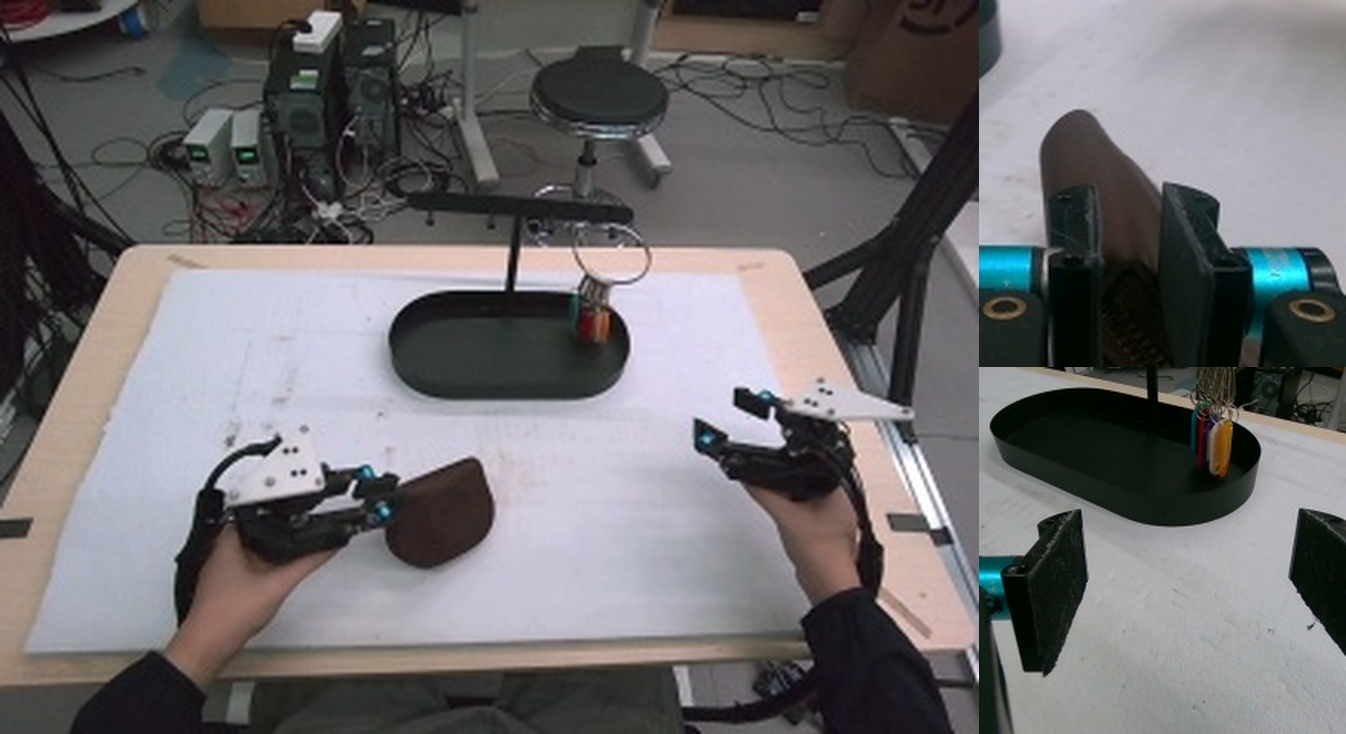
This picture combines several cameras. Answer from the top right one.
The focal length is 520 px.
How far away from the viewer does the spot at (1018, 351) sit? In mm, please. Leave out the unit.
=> 62
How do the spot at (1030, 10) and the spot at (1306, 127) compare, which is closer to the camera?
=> spot at (1306, 127)
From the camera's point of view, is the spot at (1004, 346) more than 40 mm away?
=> yes
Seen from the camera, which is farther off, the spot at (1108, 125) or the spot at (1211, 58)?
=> spot at (1211, 58)
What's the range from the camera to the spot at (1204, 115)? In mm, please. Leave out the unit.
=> 324
